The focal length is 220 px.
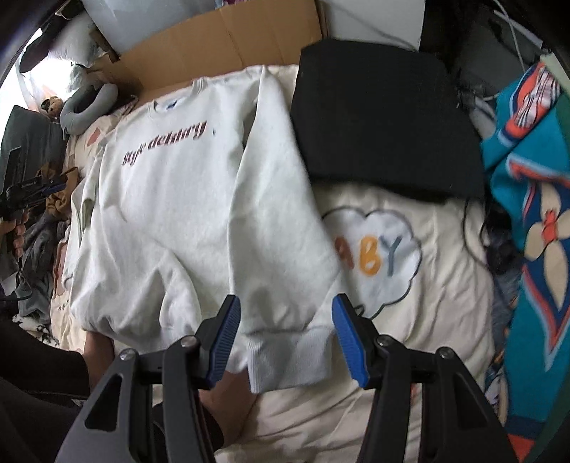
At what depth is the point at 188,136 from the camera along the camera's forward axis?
381 millimetres

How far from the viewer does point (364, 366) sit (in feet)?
0.22

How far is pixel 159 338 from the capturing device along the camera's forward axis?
0.26 meters

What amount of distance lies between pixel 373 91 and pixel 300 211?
0.22 metres

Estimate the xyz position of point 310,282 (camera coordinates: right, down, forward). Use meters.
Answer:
(0.024, 0.041, 0.217)

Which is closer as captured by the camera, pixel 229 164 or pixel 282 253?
pixel 282 253

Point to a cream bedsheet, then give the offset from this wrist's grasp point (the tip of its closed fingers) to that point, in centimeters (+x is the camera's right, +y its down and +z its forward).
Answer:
(438, 302), offset (19.2, 4.2, 9.3)

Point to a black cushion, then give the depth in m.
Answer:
[384, 120], 0.234 m

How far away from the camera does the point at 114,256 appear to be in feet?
1.05

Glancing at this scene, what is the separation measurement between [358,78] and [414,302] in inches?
13.03

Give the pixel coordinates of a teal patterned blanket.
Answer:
[534, 214]

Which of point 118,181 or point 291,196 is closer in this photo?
point 291,196

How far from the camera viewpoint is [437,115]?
8.33 inches

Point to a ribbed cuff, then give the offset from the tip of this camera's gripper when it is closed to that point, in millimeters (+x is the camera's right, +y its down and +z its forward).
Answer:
(288, 359), offset (0, 78, 60)

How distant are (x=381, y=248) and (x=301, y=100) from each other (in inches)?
9.49

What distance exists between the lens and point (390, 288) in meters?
0.24

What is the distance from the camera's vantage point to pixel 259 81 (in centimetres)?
36.3

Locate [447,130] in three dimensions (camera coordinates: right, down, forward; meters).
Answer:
(0.216, -0.149, 0.205)

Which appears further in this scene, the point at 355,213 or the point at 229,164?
the point at 229,164

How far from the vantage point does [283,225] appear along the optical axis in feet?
0.78

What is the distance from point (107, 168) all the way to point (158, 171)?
234 mm
